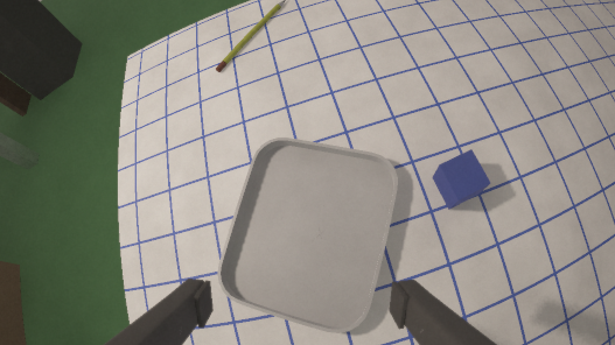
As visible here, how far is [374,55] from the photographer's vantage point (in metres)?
0.303

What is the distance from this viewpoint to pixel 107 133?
1.593 metres

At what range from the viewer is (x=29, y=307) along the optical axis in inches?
51.90

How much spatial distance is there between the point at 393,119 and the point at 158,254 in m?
0.259

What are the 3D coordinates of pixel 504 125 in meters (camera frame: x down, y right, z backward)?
(-0.044, 0.185, -0.251)

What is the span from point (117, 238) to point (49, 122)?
1.333 meters

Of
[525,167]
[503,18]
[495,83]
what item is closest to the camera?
[525,167]

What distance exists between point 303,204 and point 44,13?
273.8 cm

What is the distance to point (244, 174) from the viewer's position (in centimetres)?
28.5

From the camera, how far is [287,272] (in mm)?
245

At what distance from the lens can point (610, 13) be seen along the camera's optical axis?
26.4 cm

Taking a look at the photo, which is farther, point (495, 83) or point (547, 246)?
point (495, 83)

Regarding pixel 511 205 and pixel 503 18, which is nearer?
pixel 511 205

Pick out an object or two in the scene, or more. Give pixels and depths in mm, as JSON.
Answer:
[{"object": "cube", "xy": [460, 178], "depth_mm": 215}, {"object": "tray", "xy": [309, 233], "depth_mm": 252}, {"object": "pen", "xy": [249, 36], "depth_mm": 339}]

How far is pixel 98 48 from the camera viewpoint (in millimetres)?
1960

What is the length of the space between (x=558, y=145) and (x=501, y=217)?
0.334ft

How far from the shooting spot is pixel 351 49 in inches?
12.24

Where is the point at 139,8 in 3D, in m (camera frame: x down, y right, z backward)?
(-1.308, -1.349, -2.013)
